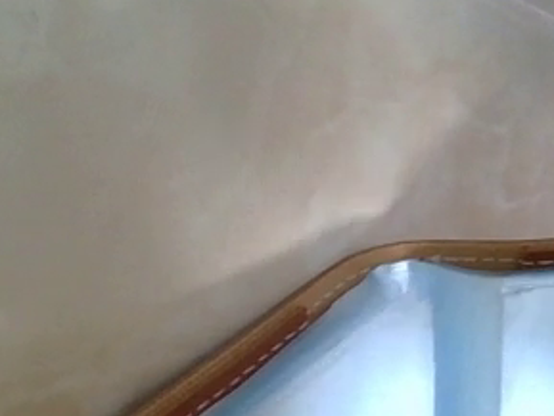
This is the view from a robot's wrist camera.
In terms of distance to the camera, which is greater: pixel <321, 411> or pixel <181, 246>? Reply in plain English.
=> That's pixel <321, 411>.
From where this photo was taken, how far away is pixel <522, 286>? Reply in plain English.
=> Maybe 0.114 m.
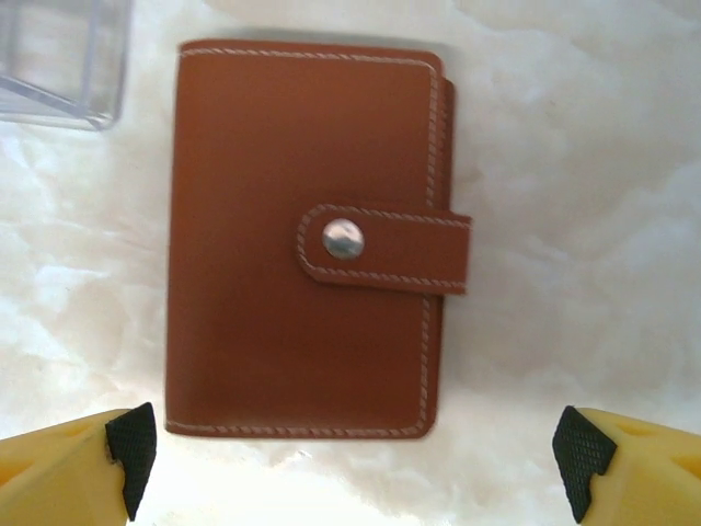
From where this photo was taken, how far away is pixel <484, 59>? Reply in plain English.
=> Maybe 0.127 m.
